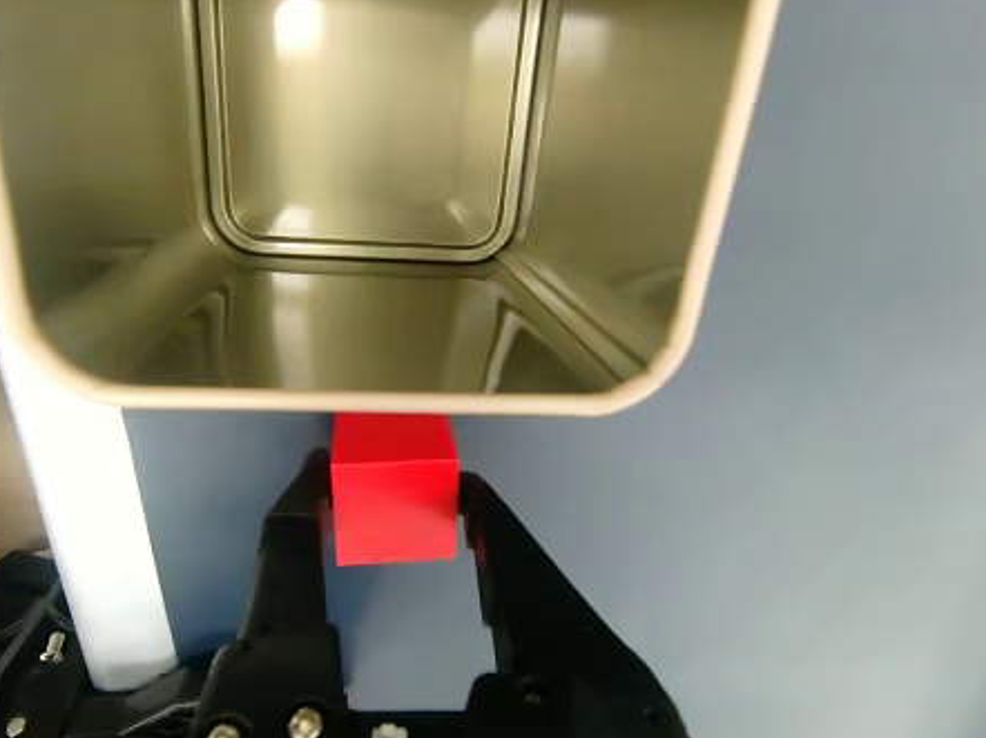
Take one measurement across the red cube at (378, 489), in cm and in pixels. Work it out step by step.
Real size ≈ 3.1 cm
Edge pixels: (331, 489), (458, 489)
Size in pixels = 458 − 331 = 127 px
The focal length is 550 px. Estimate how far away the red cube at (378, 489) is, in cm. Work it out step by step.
Distance = focal length × real size ÷ size in pixels = 550 × 3.1 ÷ 127 = 13.4 cm
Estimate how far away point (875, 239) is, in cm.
17.7
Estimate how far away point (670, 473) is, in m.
0.194
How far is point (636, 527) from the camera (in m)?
0.198
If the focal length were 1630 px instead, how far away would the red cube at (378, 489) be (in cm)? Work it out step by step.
Distance = focal length × real size ÷ size in pixels = 1630 × 3.1 ÷ 127 = 39.8 cm
